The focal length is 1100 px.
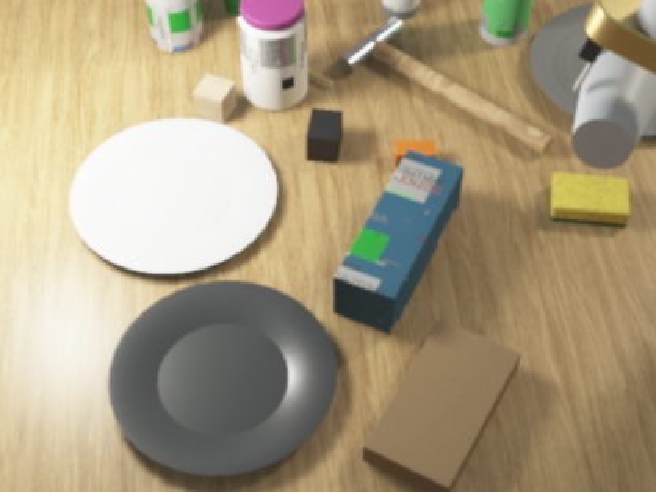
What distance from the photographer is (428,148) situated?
4.533 ft

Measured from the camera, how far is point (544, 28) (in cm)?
153.2

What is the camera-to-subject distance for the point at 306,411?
3.791 ft

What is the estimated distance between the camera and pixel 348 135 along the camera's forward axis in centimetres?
142.7

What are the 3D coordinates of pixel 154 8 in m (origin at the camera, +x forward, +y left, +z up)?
(1.468, 0.231, 0.315)

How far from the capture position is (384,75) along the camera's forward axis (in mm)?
1497

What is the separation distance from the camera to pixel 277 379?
118.9 cm

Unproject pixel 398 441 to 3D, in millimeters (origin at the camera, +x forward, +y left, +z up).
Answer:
(1114, -71, -198)

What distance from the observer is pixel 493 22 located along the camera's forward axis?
4.958ft

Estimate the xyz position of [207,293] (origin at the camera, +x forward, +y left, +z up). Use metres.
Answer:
(1.250, 0.137, -0.054)

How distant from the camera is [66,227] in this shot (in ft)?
4.356

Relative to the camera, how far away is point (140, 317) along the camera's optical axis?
1.226 meters
